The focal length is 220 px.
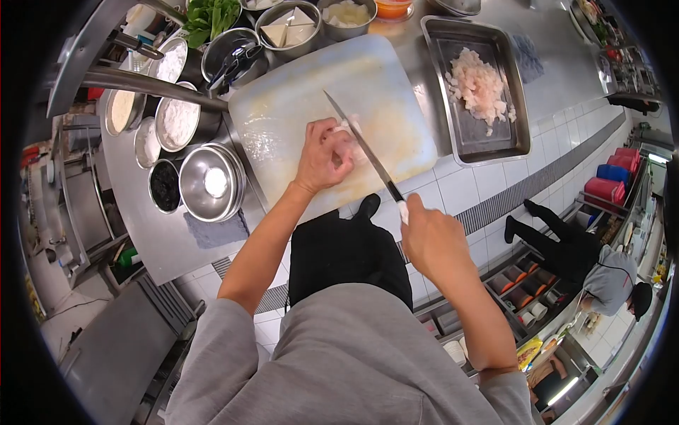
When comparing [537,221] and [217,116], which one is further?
[537,221]

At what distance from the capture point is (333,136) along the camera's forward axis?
326 millimetres

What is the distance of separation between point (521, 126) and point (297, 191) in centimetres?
61.4

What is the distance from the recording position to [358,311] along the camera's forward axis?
0.32m

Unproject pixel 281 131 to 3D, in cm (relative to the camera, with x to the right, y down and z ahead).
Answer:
(-14.5, -16.2, 42.5)

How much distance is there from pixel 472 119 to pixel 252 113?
525 millimetres

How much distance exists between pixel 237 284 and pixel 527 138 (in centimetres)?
75.8

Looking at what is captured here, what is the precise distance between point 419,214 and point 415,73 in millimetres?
380

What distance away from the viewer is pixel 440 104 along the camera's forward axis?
45.6cm

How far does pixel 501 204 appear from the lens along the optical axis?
1.41 meters

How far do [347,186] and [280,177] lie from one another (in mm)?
147

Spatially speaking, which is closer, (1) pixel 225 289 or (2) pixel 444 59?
(1) pixel 225 289

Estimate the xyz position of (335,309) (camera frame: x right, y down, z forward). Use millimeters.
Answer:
(-23, 163, 322)

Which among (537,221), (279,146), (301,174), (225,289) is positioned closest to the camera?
(225,289)

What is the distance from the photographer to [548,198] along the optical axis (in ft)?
4.47

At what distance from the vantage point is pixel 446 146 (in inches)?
19.02

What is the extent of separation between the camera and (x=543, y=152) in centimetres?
126.1

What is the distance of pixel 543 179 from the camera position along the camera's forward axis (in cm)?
132.3

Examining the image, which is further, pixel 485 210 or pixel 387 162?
pixel 485 210

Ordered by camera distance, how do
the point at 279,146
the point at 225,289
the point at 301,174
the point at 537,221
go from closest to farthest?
the point at 225,289 → the point at 301,174 → the point at 279,146 → the point at 537,221

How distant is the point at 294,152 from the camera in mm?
437

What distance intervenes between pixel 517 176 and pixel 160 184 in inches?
79.92

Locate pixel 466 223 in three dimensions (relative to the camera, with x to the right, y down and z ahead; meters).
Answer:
(0.903, 0.118, 1.514)
